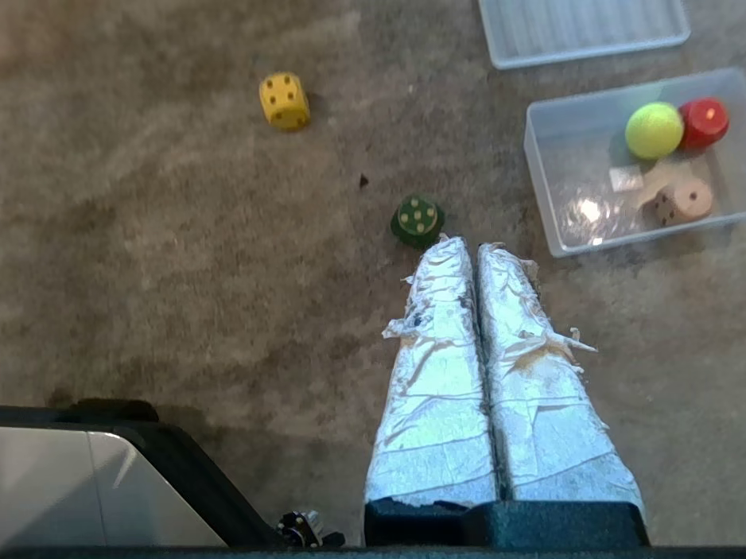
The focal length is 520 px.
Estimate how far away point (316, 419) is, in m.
0.605
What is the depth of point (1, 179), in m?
0.653
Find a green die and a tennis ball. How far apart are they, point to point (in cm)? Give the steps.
Green die: at (416, 223), depth ≈ 58.9 cm
Tennis ball: at (653, 133), depth ≈ 61.1 cm
Gap across the image ≈ 30.3 cm
Depth gap = 61.1 - 58.9 = 2.2 cm
Distance = √(gap across the image² + depth gap²) = √(30.3² + 2.2²) = 30.4 cm
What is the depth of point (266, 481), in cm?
59.4
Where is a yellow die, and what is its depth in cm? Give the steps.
Location: (282, 96)
Opposite edges: (263, 109), (305, 95)
Size in the image = √((305 - 263)² + (109 - 95)²) = 44 px
Real size ≈ 5.3 cm
Distance = focal length · real size / size in the image = 520 · 5.3 / 44 = 62.6 cm
